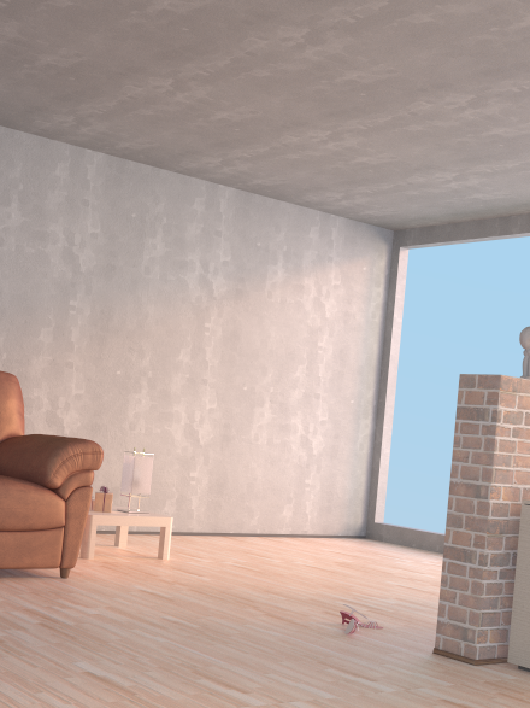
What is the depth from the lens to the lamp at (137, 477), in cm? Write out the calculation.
Opposite edges: (141, 451), (135, 511)
Actual size parallel to the image plane ≈ 34.8 cm
Size in pixels = √((141 - 135)² + (511 - 451)²) = 60 px
Focal length ≈ 1070 px
Distance from the camera = focal length · actual size / size in pixels = 1070 · 34.8 / 60 = 620.6 cm
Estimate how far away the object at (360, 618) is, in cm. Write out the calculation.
Opposite edges: (342, 607), (380, 629)
Actual size parallel to the image plane ≈ 18.5 cm
Size in pixels = √((380 - 342)² + (629 - 607)²) = 44 px
Distance from the camera = focal length · actual size / size in pixels = 1070 · 18.5 / 44 = 449.9 cm
